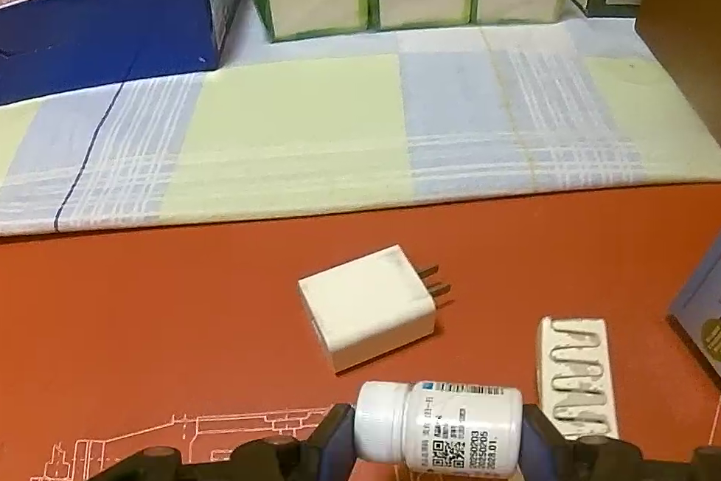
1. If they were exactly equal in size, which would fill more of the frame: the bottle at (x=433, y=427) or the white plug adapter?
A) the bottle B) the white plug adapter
A
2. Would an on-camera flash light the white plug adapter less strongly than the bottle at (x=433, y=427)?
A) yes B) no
A
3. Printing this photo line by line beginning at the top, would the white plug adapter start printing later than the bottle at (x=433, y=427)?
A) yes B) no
B
